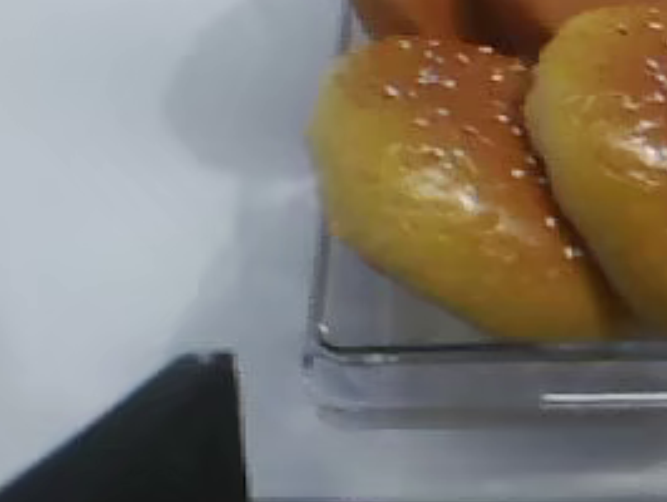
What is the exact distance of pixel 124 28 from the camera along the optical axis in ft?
1.31

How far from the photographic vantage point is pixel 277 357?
331mm

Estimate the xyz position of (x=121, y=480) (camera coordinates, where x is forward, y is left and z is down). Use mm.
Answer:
(96, 15, 17)

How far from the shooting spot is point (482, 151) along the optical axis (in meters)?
0.26

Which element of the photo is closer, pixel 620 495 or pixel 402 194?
pixel 402 194

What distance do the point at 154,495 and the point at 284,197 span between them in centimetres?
25.7

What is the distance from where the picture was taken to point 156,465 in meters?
0.10

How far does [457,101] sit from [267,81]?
12.3 centimetres

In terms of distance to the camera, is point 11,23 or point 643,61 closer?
point 643,61

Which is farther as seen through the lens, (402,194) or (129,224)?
(129,224)

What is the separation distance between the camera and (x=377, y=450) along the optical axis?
0.31 meters

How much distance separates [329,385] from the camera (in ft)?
0.91

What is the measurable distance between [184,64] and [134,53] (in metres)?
0.02

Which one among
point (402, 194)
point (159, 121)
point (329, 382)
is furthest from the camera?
point (159, 121)

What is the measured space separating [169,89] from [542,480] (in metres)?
0.17

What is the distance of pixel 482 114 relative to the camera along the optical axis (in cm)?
26.6

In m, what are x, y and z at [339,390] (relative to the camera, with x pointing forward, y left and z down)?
(0.279, -0.002, 0.031)

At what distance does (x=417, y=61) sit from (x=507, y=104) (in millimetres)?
22

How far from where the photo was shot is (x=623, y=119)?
0.25 m

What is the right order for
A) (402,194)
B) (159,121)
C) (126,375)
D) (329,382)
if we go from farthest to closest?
(159,121) > (126,375) > (329,382) > (402,194)

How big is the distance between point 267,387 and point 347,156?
3.54 inches

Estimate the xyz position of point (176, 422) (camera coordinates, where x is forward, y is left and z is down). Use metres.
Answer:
(0.106, 0.013, 0.014)

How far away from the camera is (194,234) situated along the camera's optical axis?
0.36 metres
